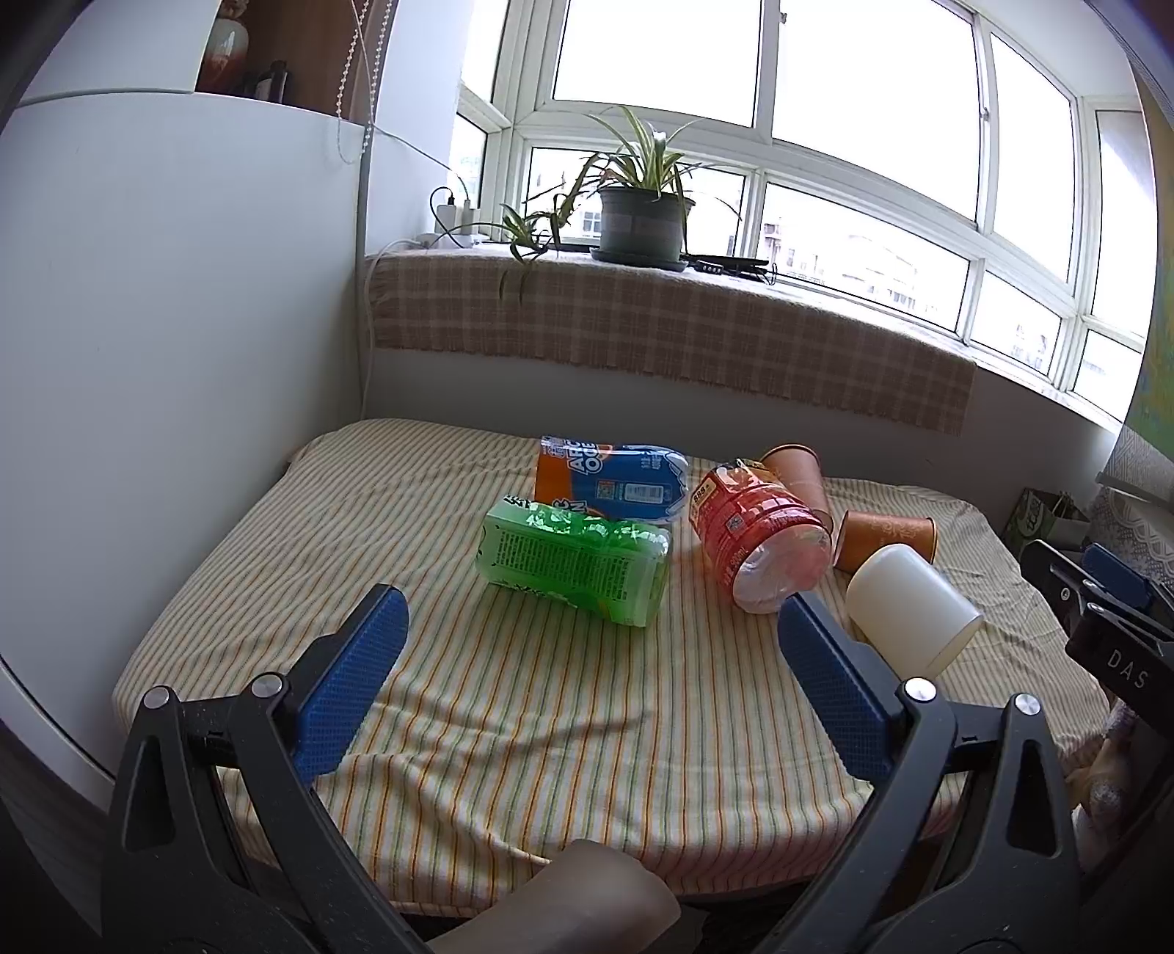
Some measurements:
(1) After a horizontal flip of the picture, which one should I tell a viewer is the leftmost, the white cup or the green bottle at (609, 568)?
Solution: The white cup
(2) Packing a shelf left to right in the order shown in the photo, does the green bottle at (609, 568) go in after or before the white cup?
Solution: Before
